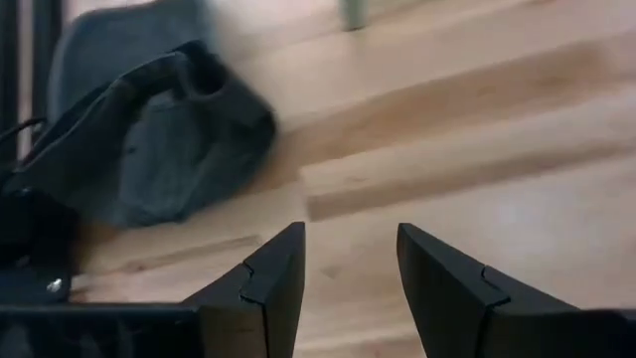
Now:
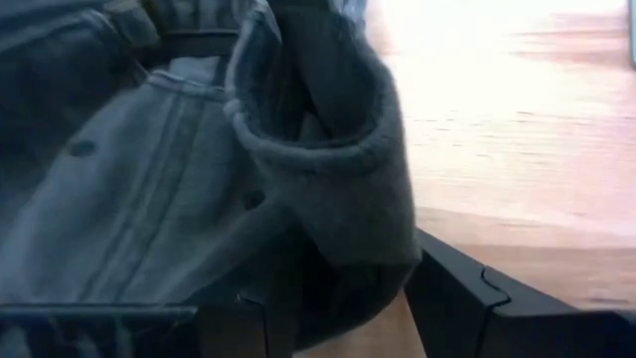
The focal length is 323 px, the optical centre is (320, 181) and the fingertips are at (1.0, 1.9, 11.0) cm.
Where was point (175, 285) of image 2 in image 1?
[192, 191]
